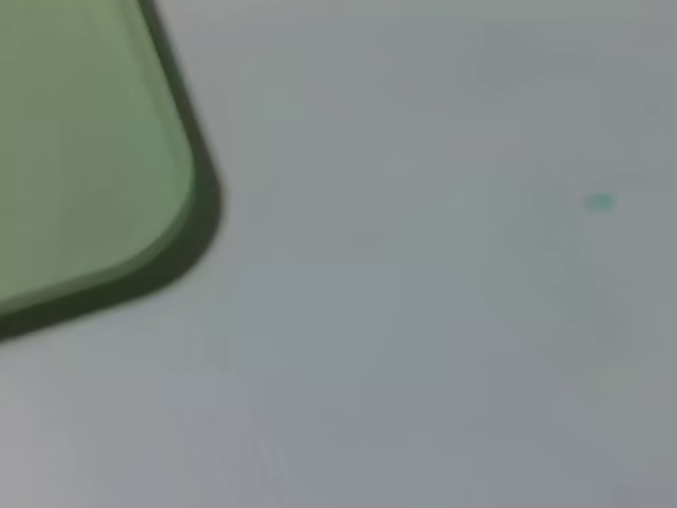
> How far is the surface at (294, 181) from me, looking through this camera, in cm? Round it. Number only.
42
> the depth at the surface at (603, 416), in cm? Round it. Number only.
37
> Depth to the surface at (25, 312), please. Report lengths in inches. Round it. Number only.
16
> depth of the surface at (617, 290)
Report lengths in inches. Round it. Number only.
15
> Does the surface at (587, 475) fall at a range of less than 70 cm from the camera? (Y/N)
Y
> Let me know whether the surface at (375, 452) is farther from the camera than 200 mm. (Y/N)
Y
